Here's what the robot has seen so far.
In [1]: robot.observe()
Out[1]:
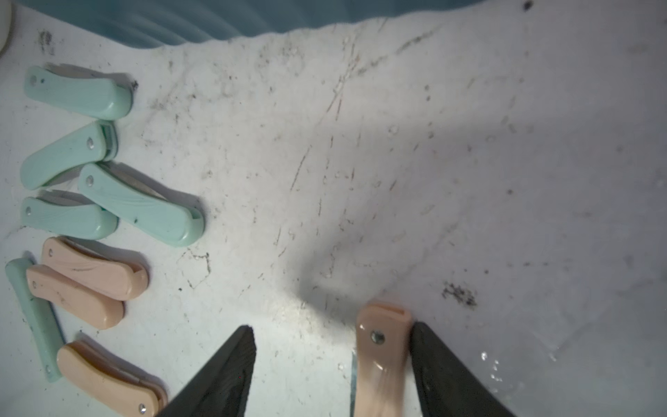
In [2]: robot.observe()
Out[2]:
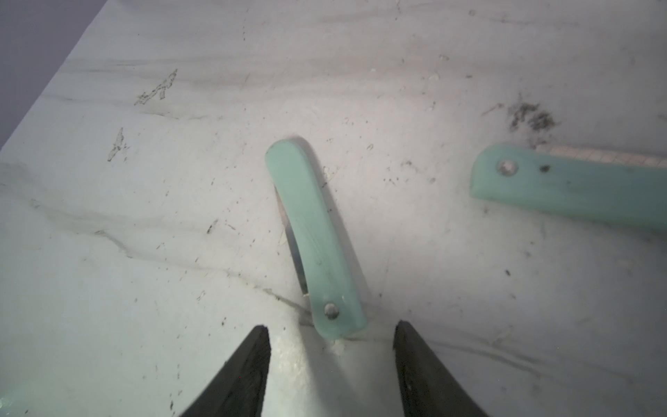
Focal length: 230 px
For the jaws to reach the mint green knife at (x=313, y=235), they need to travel 0.8 cm to the left, 2.5 cm up and 3.3 cm forward.
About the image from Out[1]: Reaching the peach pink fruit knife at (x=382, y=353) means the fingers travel 2.1 cm to the right, 0.4 cm down and 0.3 cm back.
